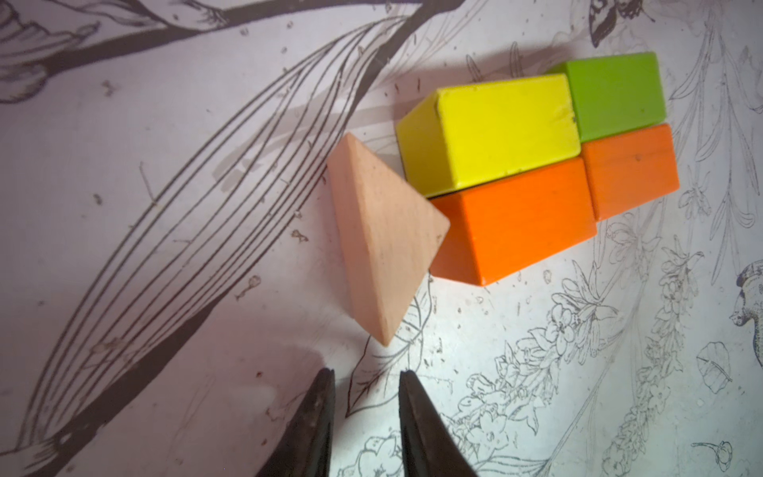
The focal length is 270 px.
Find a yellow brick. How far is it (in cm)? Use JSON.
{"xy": [481, 133], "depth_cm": 8.7}
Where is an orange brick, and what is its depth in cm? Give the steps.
Location: (520, 217)
Edges: (496, 180), (521, 268)
Span in pixels = √((521 - 496)² + (268 - 180)²) = 91 px
Physical span ≈ 2.9 cm
Distance = focal length · physical span / span in pixels = 270 · 2.9 / 91 = 8.6 cm
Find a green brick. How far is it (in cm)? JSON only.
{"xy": [618, 101], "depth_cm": 11.1}
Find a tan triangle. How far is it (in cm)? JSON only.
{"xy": [393, 227], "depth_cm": 7.7}
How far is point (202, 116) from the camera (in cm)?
8.8
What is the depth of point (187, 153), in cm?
8.6
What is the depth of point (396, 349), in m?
0.108
